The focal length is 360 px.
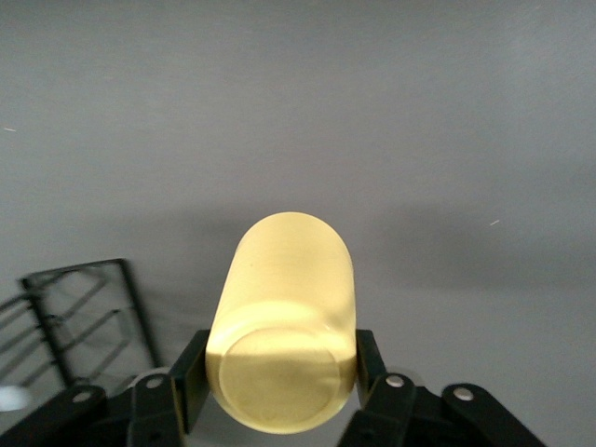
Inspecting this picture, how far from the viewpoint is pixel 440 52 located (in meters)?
0.296

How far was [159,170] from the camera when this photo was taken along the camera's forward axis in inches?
14.10

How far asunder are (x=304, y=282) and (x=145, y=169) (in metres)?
0.282

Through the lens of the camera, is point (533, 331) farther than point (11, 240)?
No

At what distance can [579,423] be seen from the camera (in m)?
0.377

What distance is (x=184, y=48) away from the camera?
0.322m

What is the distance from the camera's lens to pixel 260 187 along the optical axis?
0.350 meters

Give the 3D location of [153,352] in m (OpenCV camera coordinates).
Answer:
(-0.173, 0.150, 0.421)

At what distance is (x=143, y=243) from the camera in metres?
0.384

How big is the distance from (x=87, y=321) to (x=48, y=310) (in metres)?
0.048

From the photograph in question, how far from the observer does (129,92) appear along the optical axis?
1.114ft

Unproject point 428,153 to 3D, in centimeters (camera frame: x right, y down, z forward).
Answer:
(11.4, -6.4, 32.0)

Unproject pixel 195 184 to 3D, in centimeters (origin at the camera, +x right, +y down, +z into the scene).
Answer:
(-10.5, -4.0, 35.7)

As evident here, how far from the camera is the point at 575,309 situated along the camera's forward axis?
1.125ft

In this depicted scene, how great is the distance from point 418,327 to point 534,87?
0.242 meters

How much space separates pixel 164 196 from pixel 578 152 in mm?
382

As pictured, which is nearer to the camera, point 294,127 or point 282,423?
point 282,423

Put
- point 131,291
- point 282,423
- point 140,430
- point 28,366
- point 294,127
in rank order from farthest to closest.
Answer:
point 28,366, point 131,291, point 294,127, point 282,423, point 140,430

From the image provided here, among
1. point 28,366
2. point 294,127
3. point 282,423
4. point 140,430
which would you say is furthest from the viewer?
point 28,366

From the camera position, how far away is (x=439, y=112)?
1.014ft

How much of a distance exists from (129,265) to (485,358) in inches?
15.40

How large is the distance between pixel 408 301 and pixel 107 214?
0.326 m

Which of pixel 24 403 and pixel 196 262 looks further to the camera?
pixel 24 403
